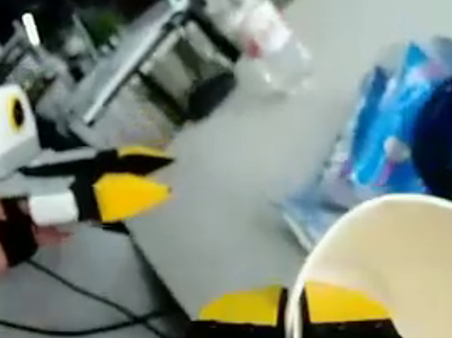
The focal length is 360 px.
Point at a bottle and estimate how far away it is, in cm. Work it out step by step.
Pixel: (247, 15)
Opposite edges: (236, 42), (276, 9)
Span in pixels = √((276 − 236)² + (42 − 9)²) = 52 px
True span ≈ 5.8 cm
Depth = focal length × true span / span in pixels = 360 × 5.8 / 52 = 40.2 cm
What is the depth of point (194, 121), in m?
0.555
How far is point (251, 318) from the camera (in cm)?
8.0
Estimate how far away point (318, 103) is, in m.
0.386
